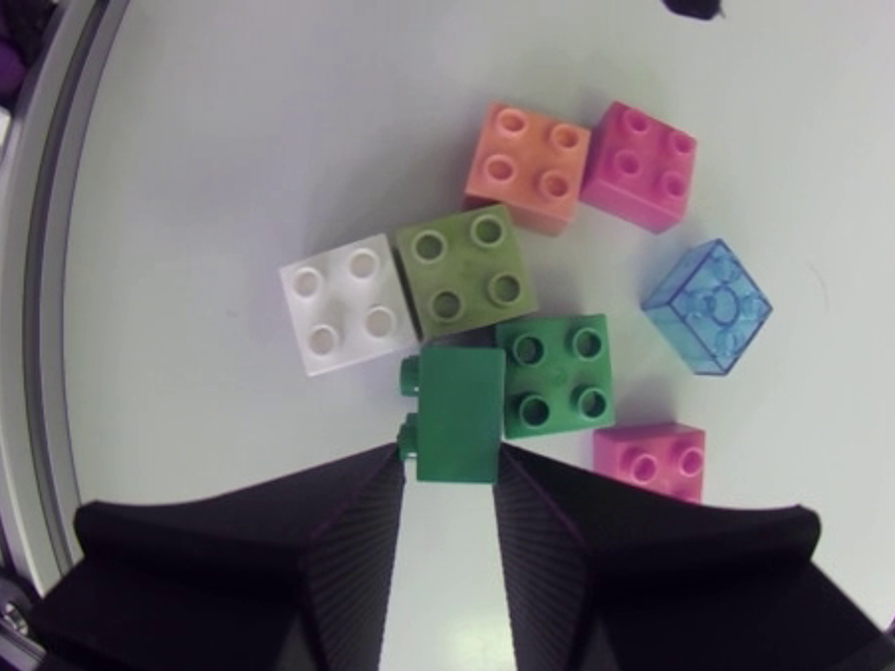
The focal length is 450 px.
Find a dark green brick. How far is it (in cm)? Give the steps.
Pixel: (457, 405)
Edges: (450, 481), (459, 346)
Size in pixels = √((459 - 450)² + (481 - 346)²) = 135 px
True size ≈ 3.1 cm
Depth = focal length · true size / size in pixels = 450 · 3.1 / 135 = 10.3 cm
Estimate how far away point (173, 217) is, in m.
0.136
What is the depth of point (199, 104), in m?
0.138
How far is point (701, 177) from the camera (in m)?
0.142
